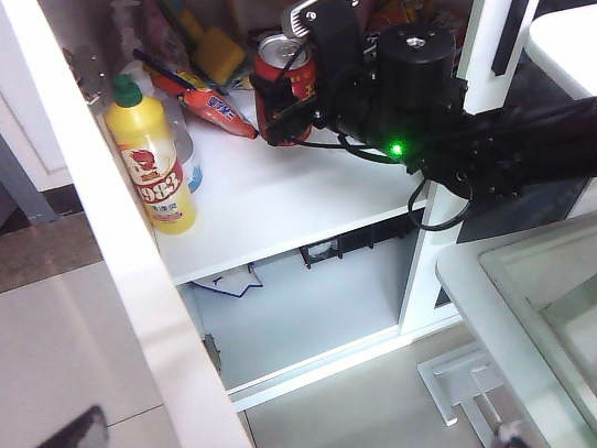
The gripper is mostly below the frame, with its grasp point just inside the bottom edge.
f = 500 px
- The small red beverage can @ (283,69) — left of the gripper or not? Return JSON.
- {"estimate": true}
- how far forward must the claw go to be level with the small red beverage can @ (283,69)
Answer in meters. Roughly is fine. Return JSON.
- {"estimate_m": 0.44}
